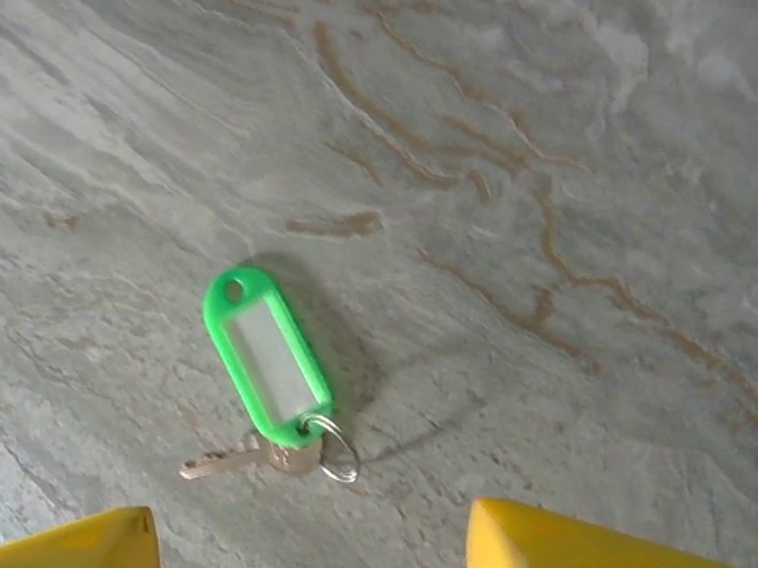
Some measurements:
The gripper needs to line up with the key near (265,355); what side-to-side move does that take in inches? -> left by 0.4 inches
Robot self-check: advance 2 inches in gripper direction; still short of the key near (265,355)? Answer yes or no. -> yes
